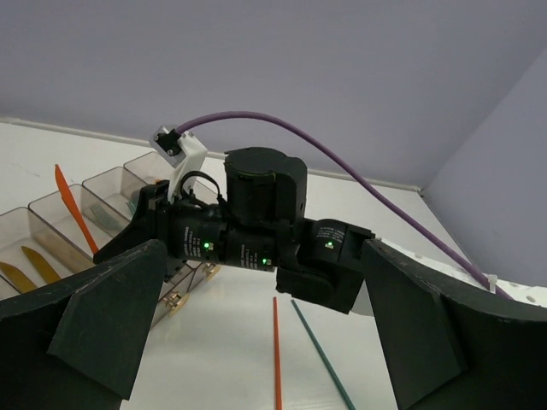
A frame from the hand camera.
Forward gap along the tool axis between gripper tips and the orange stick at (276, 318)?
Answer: ~115 mm
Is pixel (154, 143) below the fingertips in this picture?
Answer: no
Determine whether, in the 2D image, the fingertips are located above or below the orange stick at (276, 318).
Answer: above
